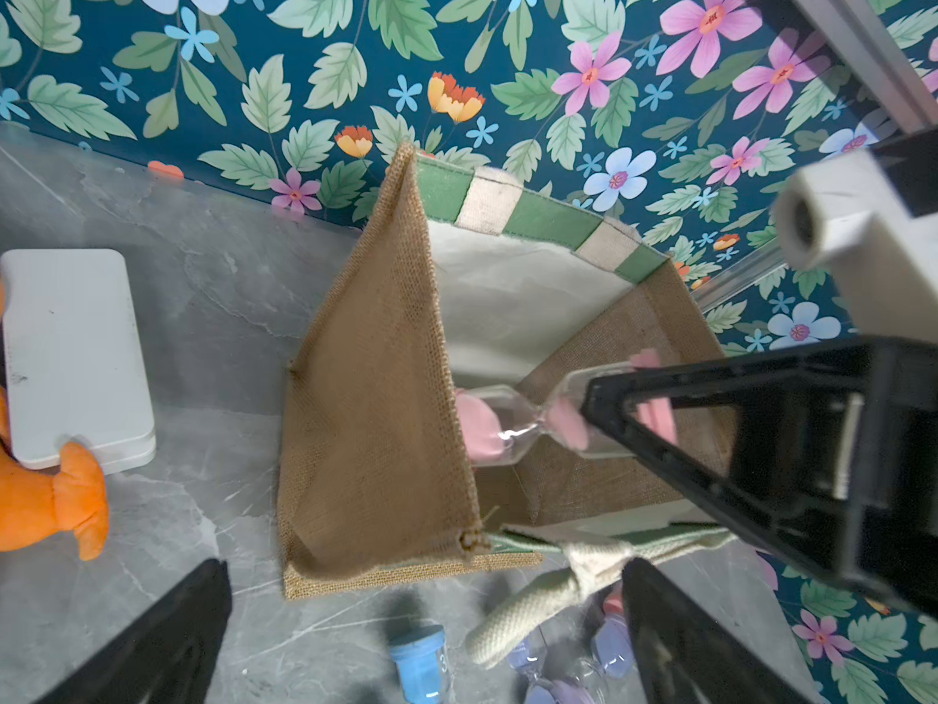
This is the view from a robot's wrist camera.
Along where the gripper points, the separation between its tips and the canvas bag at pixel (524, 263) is 9.6 inches.
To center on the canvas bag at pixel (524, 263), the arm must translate right.
